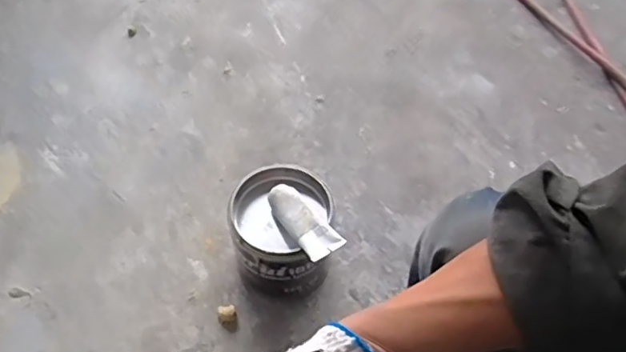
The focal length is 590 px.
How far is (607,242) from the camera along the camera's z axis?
0.349m

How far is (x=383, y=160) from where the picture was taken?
3.504 feet

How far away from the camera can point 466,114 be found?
1129 millimetres

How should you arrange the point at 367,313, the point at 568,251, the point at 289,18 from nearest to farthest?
the point at 568,251 < the point at 367,313 < the point at 289,18

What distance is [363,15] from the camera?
50.31 inches

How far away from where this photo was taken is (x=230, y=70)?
3.807 feet

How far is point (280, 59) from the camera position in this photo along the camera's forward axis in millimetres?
1186

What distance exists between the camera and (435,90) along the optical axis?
3.810ft

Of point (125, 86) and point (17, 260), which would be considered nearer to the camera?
point (17, 260)

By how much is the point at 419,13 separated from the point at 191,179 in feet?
1.996

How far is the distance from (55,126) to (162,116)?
0.647 feet

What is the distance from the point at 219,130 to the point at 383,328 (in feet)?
2.521

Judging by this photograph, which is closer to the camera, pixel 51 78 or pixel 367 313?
pixel 367 313

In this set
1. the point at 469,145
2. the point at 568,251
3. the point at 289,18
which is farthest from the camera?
the point at 289,18

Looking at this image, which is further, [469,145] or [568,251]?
[469,145]

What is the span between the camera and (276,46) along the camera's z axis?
47.26 inches

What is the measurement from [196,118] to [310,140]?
0.218 m

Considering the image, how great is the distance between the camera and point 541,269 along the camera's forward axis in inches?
14.18

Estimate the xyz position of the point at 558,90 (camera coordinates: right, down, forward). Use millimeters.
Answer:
(473, -164, 1159)

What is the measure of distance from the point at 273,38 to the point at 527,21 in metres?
0.527

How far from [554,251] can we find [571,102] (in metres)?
0.875

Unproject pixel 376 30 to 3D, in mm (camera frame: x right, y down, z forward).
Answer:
(132, -302, 1254)

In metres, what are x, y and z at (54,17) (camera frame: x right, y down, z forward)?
(-0.539, -0.330, 1.246)
